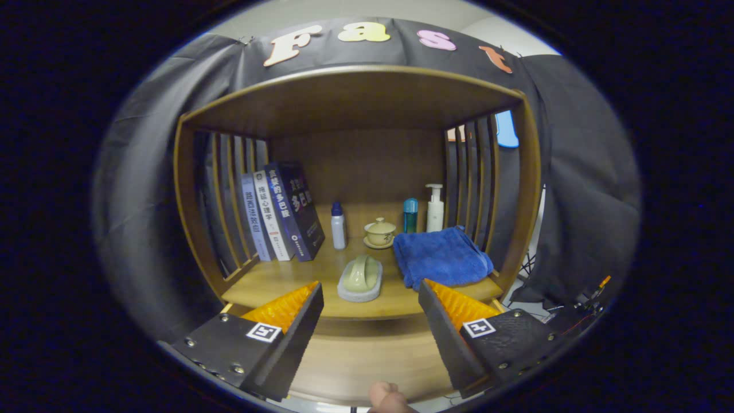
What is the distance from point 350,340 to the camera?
0.924 feet

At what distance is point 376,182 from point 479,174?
0.280 m

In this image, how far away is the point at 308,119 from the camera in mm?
343

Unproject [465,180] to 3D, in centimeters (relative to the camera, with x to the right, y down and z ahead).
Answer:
(24.1, -9.6, 42.6)

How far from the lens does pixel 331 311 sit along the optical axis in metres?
0.256

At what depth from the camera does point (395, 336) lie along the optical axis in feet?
0.951

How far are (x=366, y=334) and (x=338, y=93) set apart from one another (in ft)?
1.601

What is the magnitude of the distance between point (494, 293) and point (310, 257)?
39.6 cm

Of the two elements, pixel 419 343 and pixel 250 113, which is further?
pixel 419 343

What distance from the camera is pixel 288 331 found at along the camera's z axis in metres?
0.071

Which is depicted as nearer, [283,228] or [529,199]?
[529,199]

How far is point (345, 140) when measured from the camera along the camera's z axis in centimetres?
49.2

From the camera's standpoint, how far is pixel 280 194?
1.211 feet

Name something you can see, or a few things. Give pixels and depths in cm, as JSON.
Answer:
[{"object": "white pump bottle", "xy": [434, 207], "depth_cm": 46.3}, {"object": "teal bottle", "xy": [410, 215], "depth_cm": 45.7}, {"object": "small white bottle", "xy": [338, 226], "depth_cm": 45.9}, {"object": "folded blue towel", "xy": [441, 256], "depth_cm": 31.7}, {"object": "lidded tea cup", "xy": [379, 232], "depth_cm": 44.6}, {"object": "grey dish", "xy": [360, 280], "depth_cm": 28.8}]

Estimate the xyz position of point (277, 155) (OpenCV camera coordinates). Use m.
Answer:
(-0.283, -0.205, 0.495)

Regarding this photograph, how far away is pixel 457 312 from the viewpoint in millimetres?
90

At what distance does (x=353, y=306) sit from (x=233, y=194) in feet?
1.180

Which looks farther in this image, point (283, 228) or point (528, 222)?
point (283, 228)
